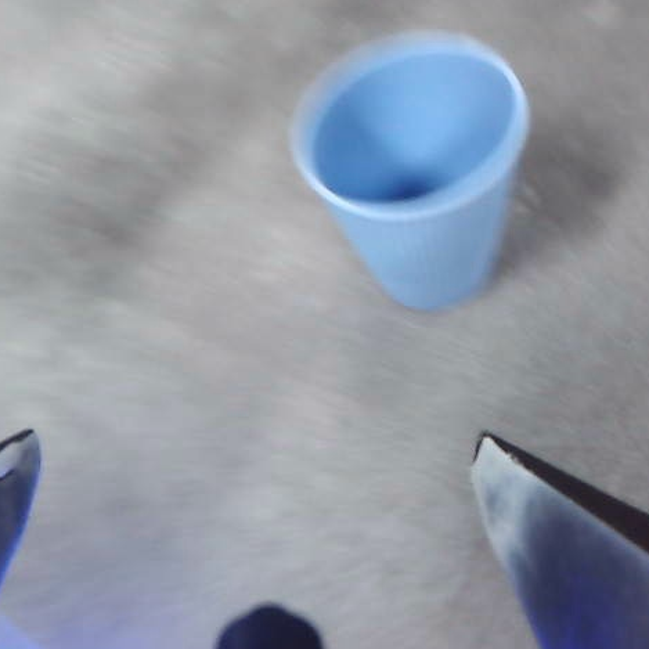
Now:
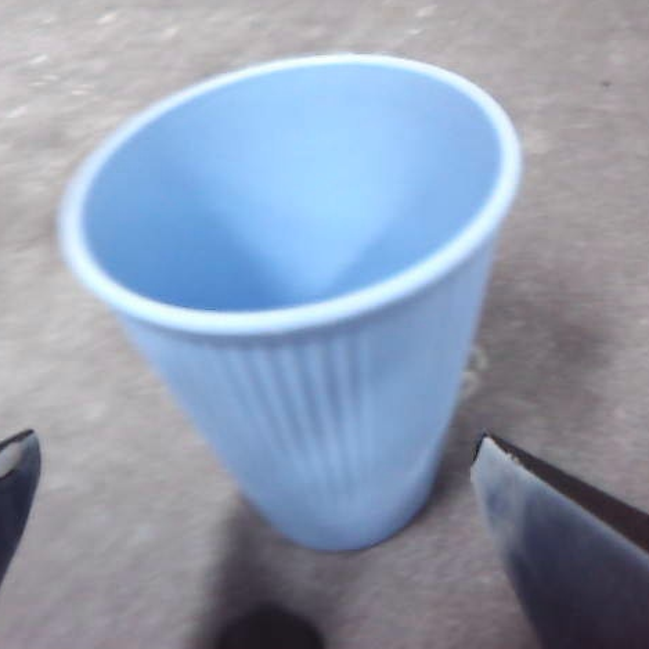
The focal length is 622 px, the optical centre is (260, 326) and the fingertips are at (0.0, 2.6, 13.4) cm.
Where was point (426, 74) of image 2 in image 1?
[475, 56]
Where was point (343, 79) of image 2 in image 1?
[433, 64]
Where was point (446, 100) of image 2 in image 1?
[485, 74]
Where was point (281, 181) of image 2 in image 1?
[398, 115]
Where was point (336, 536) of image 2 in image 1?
[425, 303]
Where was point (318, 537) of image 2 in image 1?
[416, 304]
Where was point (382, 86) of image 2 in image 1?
[451, 67]
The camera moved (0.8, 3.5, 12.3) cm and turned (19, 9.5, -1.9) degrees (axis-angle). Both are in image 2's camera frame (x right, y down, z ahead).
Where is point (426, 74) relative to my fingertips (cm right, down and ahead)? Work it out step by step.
Match in image 1: (475, 56)
Lens distortion: small
With the camera's turn undone = (475, 56) rotated by (-19, -9.5, 1.9) degrees = (357, 288)
Parallax in y = 288 - 74 = 214 px
Pixels from centre = 288 - 326 = -38 px
Depth = (focal length · move down - pixels from centre · move ahead) / parallax = (622 · 3.5 - (-38) · 12.3) / 214 = (2177 - (-467.4)) / 214 = 2644.4 / 214 = 12.4 cm
Right of the camera = (x - centre x) · depth / focal length = (426 - 260) · 12.4 / 622 = 3.3 cm
Down from the camera = (y - centre y) · depth / focal length = (74 - 326) · 12.4 / 622 = -5.0 cm
Offset = (right, down, depth) - fingertips = (3.3, -5.0, 12.4) - (0.0, 2.6, 13.4) = (3.3, -7.6, -1.0) cm
Is that point where the fingertips would close? no
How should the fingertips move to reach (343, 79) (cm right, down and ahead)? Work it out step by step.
Match in image 1: (433, 64)
Lens distortion: small
With the camera's turn undone = (433, 64) rotated by (-19, -9.5, 1.9) degrees = (321, 292)
Parallax in y = 292 - 79 = 213 px
Pixels from centre = 292 - 326 = -34 px
Depth = (focal length · move down - pixels from centre · move ahead) / parallax = (622 · 3.5 - (-34) · 12.3) / 213 = (2177 - (-418.2)) / 213 = 2595.2 / 213 = 12.2 cm
Right of the camera = (x - centre x) · depth / focal length = (343 - 260) · 12.2 / 622 = 1.6 cm
Down from the camera = (y - centre y) · depth / focal length = (79 - 326) · 12.2 / 622 = -4.8 cm
Offset = (right, down, depth) - fingertips = (1.6, -4.8, 12.2) - (0.0, 2.6, 13.4) = (1.6, -7.4, -1.2) cm
Is that point where the fingertips would close? no
